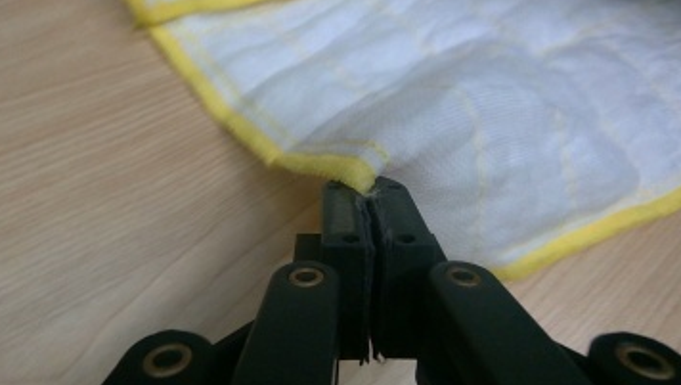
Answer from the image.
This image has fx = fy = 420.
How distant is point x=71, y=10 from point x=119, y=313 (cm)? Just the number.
13.2
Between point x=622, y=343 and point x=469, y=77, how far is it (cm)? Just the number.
13.4
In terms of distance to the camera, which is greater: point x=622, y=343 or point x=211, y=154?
point x=211, y=154
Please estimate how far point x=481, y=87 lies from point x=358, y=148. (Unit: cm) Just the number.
7.1
